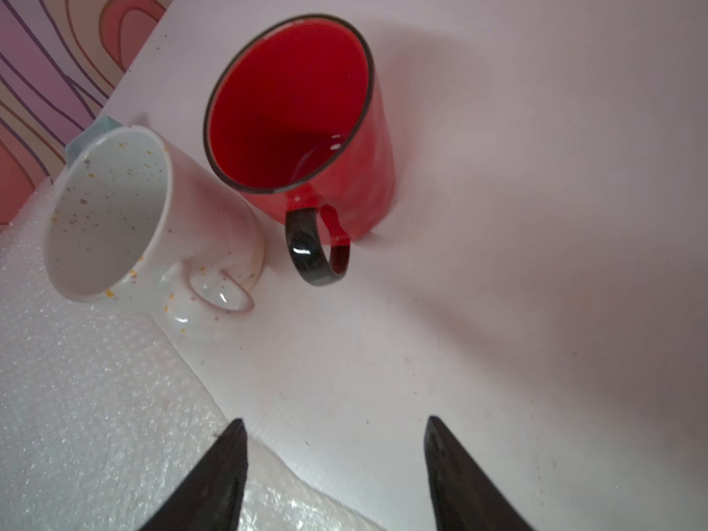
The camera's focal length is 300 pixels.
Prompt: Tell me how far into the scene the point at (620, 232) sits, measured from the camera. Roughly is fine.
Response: roughly 6 inches

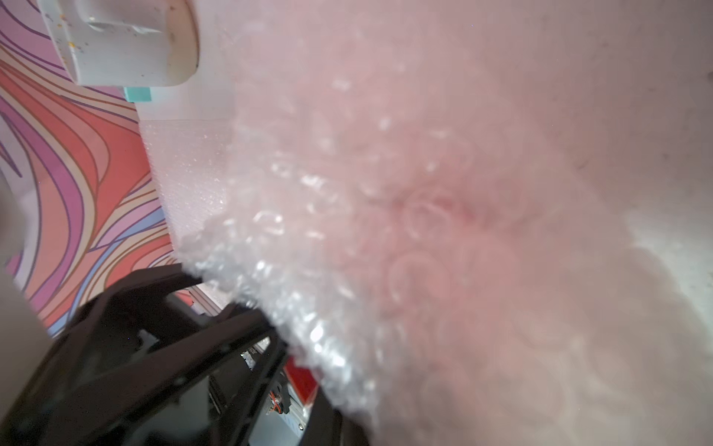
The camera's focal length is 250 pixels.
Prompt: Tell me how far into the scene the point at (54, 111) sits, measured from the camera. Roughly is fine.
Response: roughly 16 inches

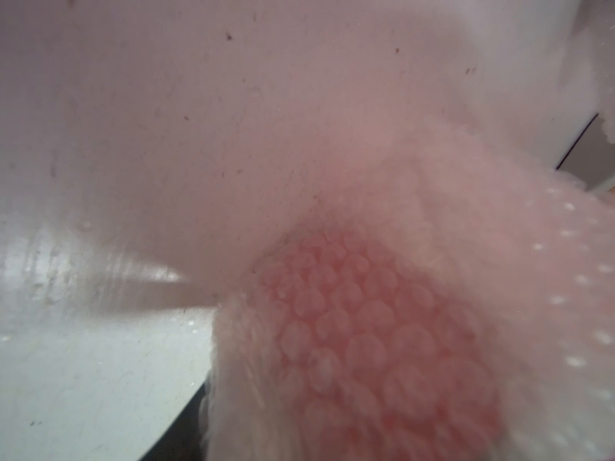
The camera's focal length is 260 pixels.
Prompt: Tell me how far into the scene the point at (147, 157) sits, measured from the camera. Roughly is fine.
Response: roughly 3 inches

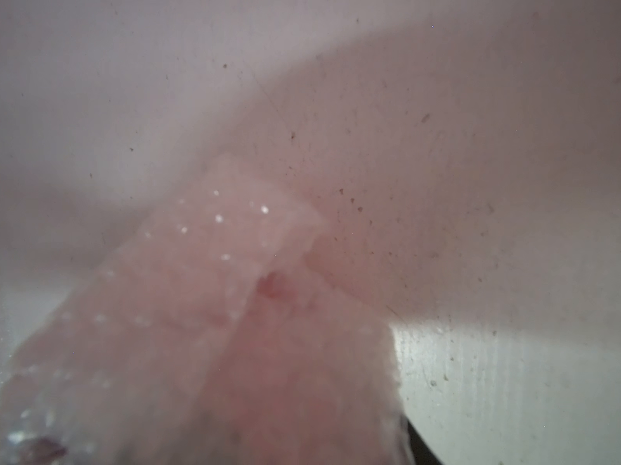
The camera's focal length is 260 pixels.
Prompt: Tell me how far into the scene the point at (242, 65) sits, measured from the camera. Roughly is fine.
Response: roughly 5 inches

